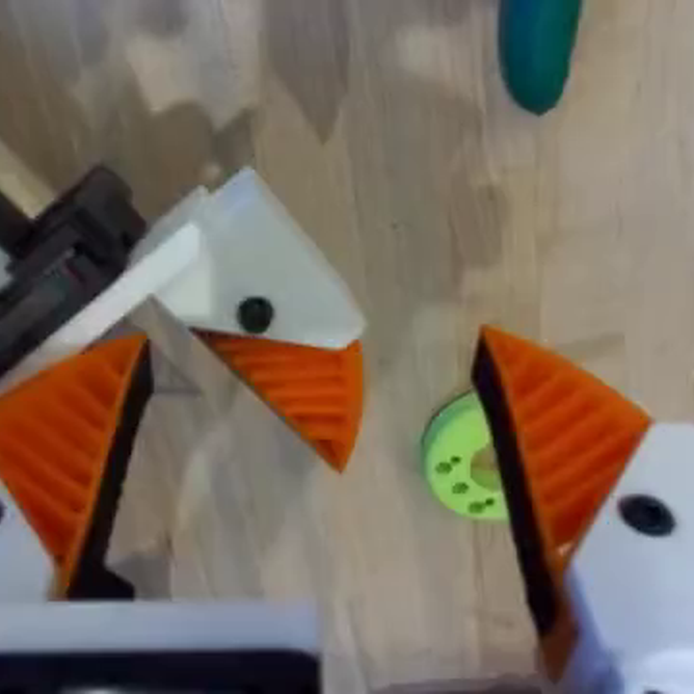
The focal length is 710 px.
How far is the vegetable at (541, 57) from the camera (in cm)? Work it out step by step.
Physical size ~ 2.9 cm
Edge pixels: (500, 57), (569, 57)
Size in the image = 569 - 500 = 69 px
Depth = focal length * physical size / size in the image = 710 * 2.9 / 69 = 29.8 cm
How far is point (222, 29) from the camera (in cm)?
32.2
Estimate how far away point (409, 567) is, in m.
0.476
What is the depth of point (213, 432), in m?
0.427
